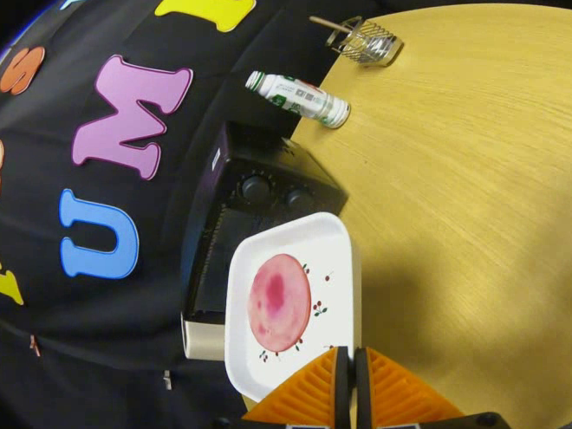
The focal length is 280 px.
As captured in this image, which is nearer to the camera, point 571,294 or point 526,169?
point 571,294

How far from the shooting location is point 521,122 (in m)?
0.196

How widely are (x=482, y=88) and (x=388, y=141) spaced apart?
16.3 centimetres

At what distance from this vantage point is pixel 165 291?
94.1cm

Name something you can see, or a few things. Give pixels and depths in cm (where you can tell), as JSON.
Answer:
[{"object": "small wire basket", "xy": [367, 42]}, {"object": "wooden table", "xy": [530, 198], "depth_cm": 18.0}, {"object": "plastic bottle", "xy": [299, 96], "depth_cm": 44.9}, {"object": "toaster oven", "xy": [244, 207], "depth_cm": 37.6}, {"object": "white square plate", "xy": [322, 259]}]

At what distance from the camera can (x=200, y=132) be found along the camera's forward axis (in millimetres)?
758

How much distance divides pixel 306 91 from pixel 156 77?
0.505m

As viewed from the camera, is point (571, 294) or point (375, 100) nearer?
point (571, 294)

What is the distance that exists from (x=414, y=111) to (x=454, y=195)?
16.4cm

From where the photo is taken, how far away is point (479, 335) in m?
0.192

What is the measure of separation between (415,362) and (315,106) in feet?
1.536

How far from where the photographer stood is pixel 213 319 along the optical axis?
0.470 metres

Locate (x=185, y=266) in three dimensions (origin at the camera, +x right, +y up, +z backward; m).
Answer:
(-0.187, -0.102, -0.487)

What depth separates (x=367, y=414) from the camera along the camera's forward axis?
7.1 centimetres

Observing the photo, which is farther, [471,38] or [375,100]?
[375,100]

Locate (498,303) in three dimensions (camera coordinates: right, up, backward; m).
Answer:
(0.183, -0.090, -0.186)

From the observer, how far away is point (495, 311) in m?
0.187

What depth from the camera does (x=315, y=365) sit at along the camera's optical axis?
11.5 cm
